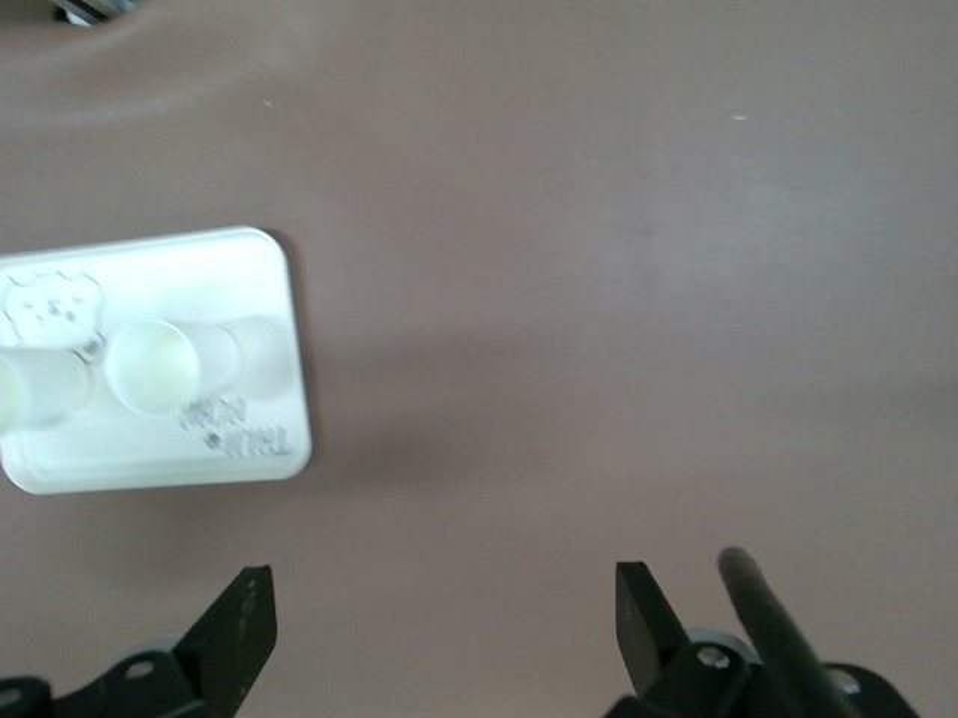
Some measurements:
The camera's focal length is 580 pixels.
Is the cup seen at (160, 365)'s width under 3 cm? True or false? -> false
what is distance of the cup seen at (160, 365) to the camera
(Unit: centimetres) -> 45.6
